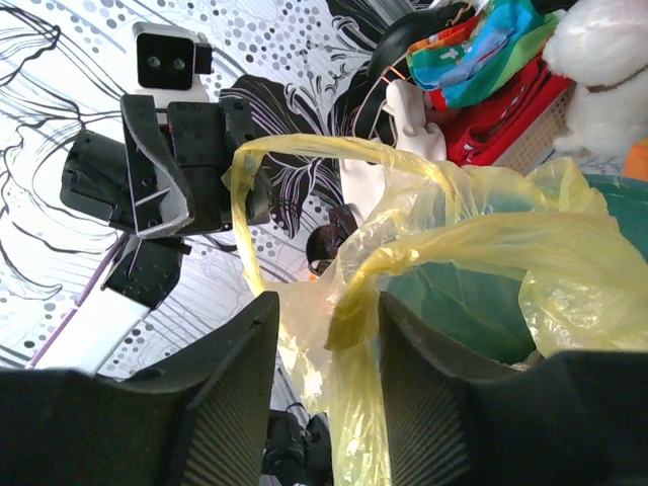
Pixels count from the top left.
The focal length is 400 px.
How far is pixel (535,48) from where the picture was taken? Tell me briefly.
58.7 cm or so.
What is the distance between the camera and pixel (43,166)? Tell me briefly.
66.6 cm from the camera.
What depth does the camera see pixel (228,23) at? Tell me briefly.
Roughly 71.9 cm from the viewpoint.
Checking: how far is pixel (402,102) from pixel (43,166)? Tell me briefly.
Straight line: 62.0 cm.
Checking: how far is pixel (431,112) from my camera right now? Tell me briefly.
It's 65.8 cm away.
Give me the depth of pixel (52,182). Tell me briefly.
About 67.8 cm.
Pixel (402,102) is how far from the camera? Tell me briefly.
Close to 64.6 cm.
